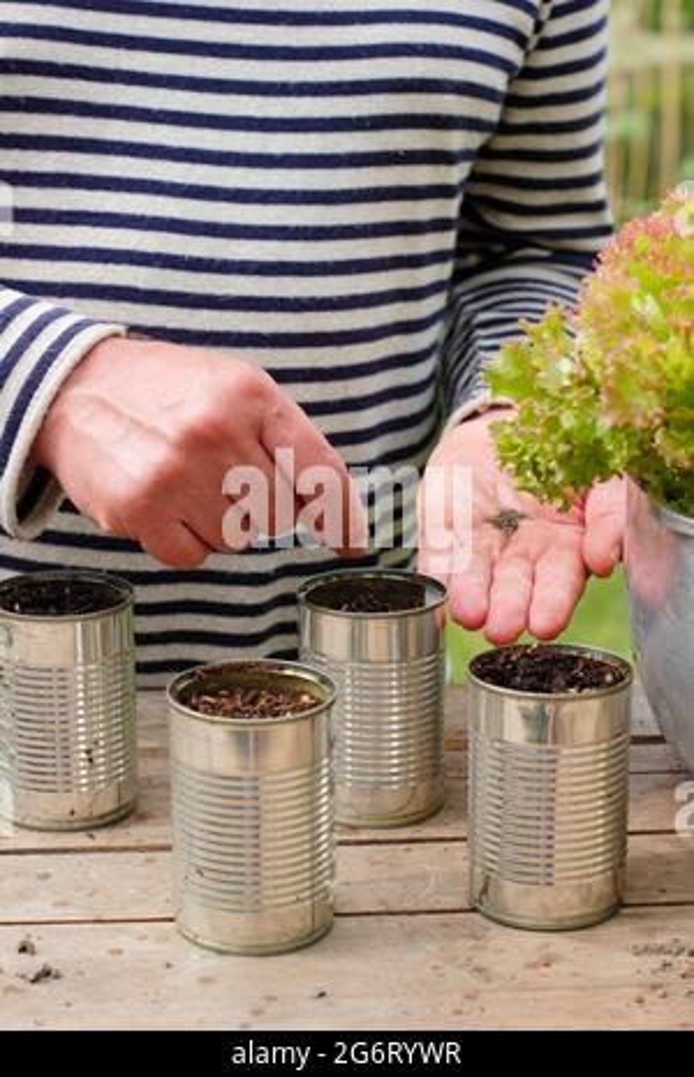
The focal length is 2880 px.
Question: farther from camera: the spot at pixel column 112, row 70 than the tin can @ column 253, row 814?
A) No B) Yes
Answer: B

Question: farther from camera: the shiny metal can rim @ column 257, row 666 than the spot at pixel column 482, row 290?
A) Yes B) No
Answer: B

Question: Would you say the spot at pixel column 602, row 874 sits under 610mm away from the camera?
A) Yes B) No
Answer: B

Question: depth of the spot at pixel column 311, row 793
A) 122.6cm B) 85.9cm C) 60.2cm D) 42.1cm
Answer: A

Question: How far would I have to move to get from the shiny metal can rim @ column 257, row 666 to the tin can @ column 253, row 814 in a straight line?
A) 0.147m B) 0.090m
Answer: B

